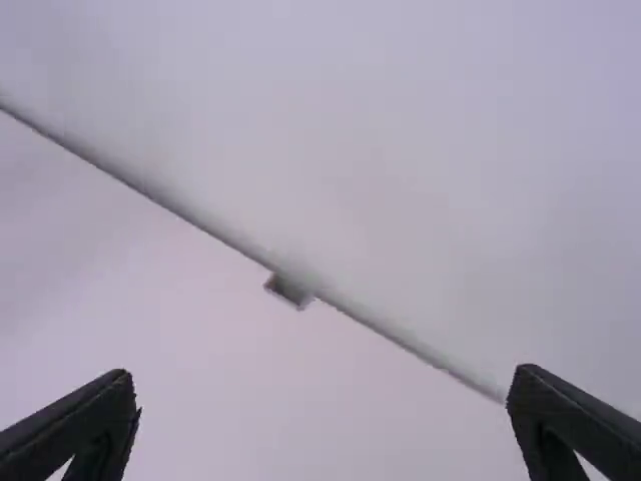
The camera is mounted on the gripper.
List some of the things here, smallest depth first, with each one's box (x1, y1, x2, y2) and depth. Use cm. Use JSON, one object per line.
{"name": "white panel", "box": [0, 0, 641, 416], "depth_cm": 34.3}
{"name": "white panel", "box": [0, 116, 527, 481], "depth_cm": 44.0}

